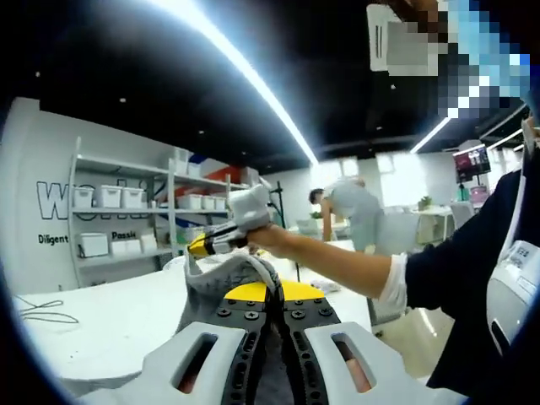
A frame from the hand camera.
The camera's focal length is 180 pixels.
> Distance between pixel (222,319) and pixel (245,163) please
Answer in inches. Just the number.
211.8
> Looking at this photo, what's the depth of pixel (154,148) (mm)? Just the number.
2667
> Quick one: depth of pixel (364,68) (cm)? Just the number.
170.4
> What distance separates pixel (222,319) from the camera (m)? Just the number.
0.065
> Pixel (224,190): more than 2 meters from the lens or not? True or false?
true
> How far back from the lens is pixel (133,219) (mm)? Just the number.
2165
